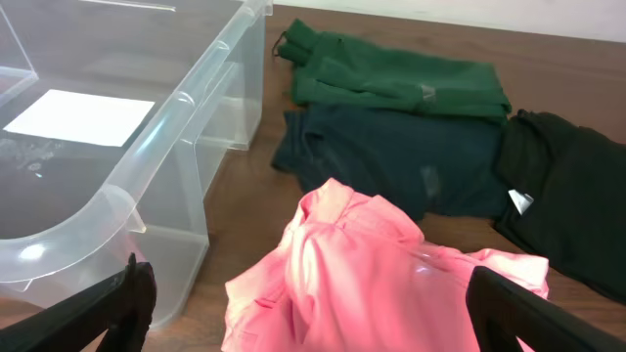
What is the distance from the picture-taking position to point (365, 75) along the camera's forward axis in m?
0.336

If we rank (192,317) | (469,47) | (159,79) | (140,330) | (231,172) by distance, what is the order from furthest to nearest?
(469,47) > (159,79) > (231,172) > (192,317) > (140,330)

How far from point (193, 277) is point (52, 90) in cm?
29.7

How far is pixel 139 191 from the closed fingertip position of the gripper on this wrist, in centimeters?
9.1

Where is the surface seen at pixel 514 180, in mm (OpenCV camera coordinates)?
(168, 5, 259)

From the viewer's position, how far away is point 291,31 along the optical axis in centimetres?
38.1

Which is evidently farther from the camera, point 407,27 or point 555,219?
point 407,27

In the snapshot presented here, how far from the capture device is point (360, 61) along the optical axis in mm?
355

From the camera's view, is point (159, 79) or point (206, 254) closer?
point (206, 254)

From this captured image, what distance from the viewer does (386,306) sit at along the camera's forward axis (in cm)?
17.6

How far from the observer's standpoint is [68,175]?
0.275 m

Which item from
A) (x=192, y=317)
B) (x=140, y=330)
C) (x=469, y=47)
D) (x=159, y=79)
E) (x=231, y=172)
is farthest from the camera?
(x=469, y=47)

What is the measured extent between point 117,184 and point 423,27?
1.717 feet

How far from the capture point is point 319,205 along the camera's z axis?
0.224 metres

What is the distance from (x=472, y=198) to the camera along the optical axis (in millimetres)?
261

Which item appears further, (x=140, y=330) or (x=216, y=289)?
(x=216, y=289)

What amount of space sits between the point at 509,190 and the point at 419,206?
0.079m

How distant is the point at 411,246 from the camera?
0.672 feet

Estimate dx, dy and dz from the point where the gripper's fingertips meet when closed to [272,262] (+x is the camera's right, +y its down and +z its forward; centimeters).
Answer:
(-2.3, 1.9, 9.9)

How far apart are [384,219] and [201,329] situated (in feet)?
0.452

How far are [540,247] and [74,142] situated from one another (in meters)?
0.413

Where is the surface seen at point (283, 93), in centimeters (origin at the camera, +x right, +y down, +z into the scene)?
(-3.2, -9.6, 37.4)

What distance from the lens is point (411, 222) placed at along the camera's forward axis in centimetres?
21.6

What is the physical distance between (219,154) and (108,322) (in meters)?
0.222

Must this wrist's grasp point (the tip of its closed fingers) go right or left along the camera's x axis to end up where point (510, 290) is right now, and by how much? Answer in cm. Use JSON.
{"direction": "right", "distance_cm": 4.9}

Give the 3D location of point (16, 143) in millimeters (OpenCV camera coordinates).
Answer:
(-279, -30, 298)

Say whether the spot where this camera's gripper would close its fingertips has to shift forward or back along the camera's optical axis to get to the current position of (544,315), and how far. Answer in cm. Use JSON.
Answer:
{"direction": "back", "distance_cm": 2.9}
